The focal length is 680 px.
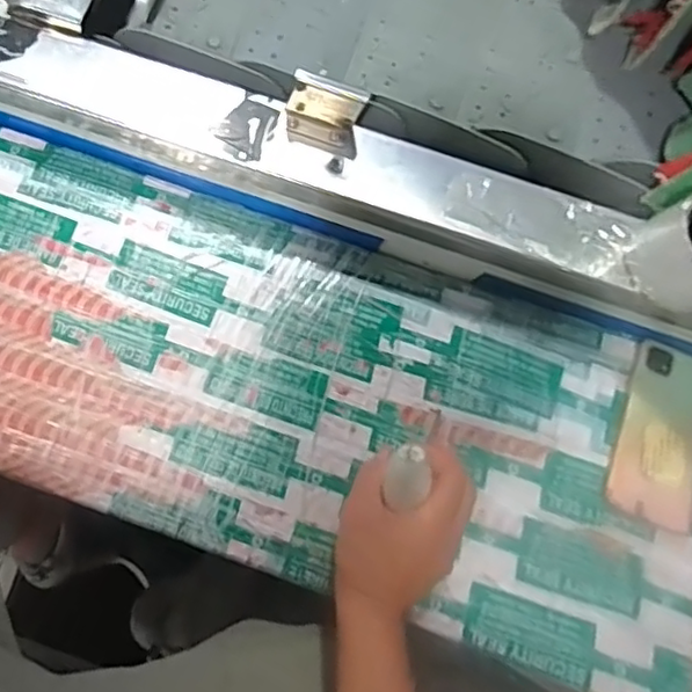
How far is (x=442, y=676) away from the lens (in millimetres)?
1346

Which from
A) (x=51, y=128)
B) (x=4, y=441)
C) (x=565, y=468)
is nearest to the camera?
(x=4, y=441)

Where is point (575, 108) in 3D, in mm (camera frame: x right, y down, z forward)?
(226, -249, 749)

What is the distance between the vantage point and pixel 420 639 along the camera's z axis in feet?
4.458

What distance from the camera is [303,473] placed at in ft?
2.117

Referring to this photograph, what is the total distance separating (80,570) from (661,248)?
98.3cm

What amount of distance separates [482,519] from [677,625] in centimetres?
18.2

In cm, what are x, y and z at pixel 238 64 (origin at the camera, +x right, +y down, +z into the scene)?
(-10.7, -28.2, 64.5)

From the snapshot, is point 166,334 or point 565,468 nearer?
point 166,334

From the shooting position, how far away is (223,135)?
62.2 centimetres

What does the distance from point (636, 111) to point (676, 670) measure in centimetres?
52.0

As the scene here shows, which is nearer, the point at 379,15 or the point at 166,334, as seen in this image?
the point at 166,334

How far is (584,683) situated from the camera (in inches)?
26.54

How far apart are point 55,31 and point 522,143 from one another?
46.0cm

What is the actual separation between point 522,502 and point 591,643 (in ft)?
0.395

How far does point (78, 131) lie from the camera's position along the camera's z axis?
2.072ft

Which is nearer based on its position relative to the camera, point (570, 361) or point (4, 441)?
point (4, 441)

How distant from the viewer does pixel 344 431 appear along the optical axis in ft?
2.169

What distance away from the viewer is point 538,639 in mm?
672

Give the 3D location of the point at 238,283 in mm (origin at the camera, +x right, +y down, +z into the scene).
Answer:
(-108, -63, 659)

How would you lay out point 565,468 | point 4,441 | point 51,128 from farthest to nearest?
point 565,468, point 51,128, point 4,441

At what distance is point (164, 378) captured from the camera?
2.055ft

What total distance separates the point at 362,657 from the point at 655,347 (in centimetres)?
41.0
